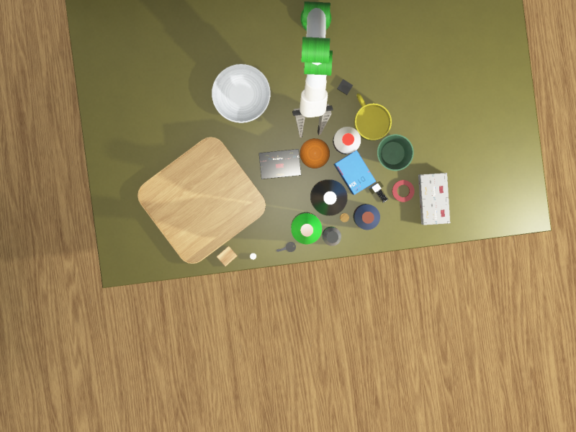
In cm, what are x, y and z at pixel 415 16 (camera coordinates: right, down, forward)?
(32.4, -50.7, 450.9)

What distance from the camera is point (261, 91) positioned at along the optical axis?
4.50 meters

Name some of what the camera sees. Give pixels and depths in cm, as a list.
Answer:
- bolt (379, 191): 449.7 cm

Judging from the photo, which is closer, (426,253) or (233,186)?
(233,186)

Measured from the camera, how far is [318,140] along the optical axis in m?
4.46

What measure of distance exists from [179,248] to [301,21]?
0.66m

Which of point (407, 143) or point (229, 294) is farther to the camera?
point (229, 294)

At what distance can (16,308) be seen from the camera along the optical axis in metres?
5.34

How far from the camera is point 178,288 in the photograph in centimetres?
533.9

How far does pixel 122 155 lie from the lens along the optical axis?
4517mm

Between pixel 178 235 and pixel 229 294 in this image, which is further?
pixel 229 294

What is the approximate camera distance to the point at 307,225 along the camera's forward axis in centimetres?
421.9

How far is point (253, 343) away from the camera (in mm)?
5342

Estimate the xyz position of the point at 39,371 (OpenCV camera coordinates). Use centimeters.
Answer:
(-74.9, 47.1, 534.5)

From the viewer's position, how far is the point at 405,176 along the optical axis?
4517mm

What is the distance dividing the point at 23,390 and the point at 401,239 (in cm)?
144.4

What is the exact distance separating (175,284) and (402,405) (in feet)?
2.55

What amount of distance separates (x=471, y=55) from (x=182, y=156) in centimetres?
78.2
